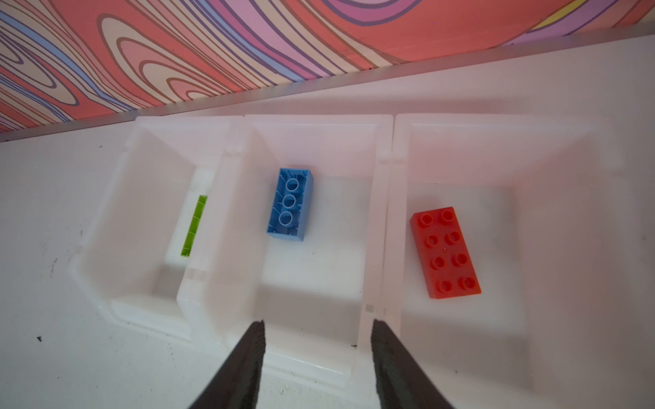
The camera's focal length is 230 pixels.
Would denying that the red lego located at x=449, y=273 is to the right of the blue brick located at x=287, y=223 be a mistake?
yes
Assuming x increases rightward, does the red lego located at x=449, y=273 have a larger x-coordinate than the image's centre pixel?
yes
